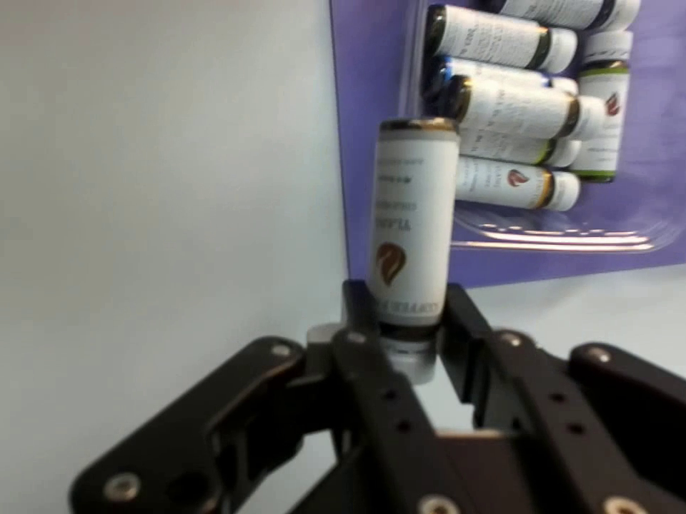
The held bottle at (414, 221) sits 149mm from the camera.
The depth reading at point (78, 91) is 260mm.
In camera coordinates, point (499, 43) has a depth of 270mm.
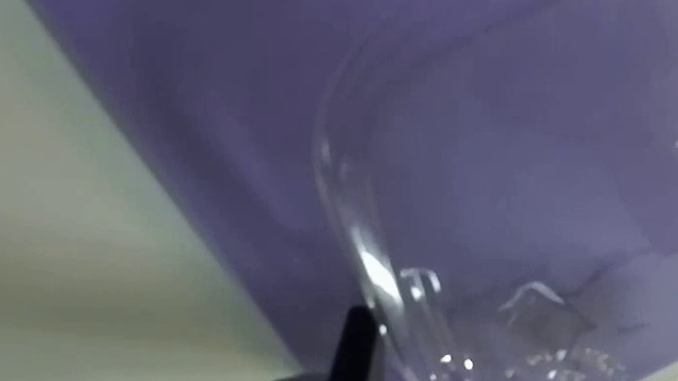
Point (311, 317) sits 163mm from the camera.
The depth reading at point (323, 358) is 168mm.
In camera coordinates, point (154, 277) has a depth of 153mm.
